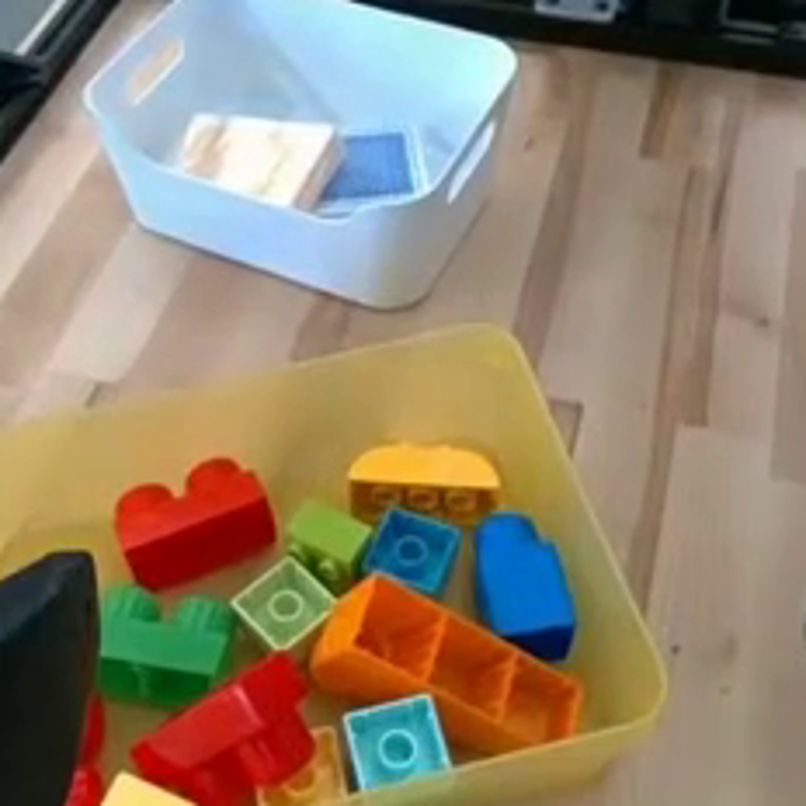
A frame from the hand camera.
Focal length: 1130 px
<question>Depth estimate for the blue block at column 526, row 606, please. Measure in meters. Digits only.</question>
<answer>0.437</answer>
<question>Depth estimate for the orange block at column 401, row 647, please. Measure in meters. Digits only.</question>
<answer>0.419</answer>
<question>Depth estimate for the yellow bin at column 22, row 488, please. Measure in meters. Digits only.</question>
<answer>0.484</answer>
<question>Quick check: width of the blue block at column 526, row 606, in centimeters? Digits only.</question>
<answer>3.5</answer>
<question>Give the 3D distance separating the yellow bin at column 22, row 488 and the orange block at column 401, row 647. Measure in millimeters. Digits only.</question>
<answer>182</answer>
